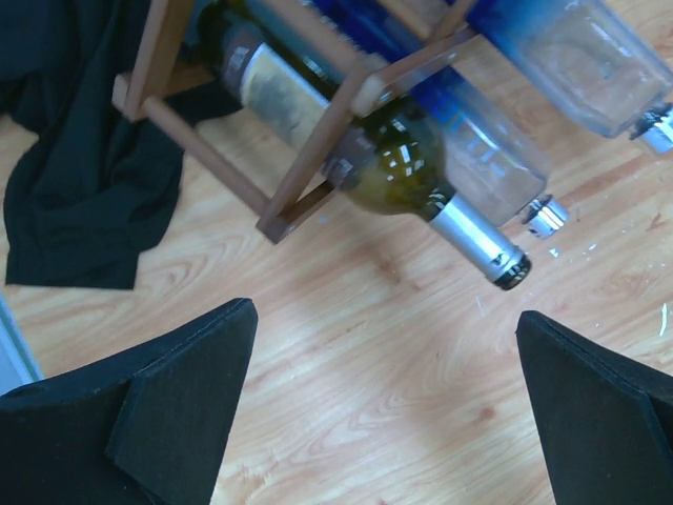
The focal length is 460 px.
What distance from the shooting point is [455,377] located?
0.43 meters

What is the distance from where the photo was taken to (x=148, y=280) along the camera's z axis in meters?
0.44

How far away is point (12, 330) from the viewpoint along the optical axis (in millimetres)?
438

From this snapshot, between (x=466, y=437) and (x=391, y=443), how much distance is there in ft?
0.24

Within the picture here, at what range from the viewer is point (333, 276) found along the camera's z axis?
1.431 feet

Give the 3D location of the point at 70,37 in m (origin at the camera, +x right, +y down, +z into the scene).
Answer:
(-0.202, -0.165, 0.371)

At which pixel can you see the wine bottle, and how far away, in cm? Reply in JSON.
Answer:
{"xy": [395, 179], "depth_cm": 26.4}

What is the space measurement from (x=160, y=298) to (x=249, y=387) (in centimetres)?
11.7

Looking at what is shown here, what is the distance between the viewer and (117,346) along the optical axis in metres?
0.43

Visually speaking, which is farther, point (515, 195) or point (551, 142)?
point (551, 142)

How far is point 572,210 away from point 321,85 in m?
0.31

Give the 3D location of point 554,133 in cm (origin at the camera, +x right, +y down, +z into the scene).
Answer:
(22.2, -12.2, 44.1)

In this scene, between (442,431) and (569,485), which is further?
(442,431)

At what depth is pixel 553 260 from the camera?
1.425ft

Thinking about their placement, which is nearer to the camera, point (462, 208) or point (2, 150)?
point (462, 208)

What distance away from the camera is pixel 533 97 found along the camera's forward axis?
0.44 meters

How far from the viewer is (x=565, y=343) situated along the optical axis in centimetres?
10.3

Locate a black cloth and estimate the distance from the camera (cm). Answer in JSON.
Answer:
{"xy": [68, 179], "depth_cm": 39.8}

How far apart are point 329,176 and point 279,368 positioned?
22.4cm
